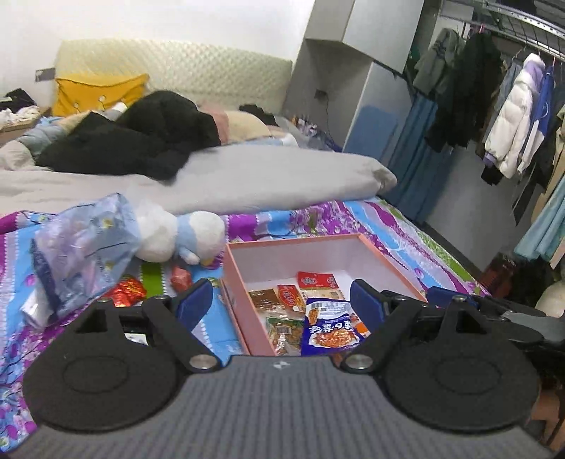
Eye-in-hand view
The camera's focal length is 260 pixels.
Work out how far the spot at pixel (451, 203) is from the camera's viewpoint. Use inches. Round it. 84
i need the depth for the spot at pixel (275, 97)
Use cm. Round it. 198
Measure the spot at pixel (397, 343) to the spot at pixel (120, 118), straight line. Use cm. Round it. 105
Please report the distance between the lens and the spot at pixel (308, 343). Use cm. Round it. 43
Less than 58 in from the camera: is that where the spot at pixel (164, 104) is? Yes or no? Yes.
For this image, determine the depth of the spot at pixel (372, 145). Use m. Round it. 1.86
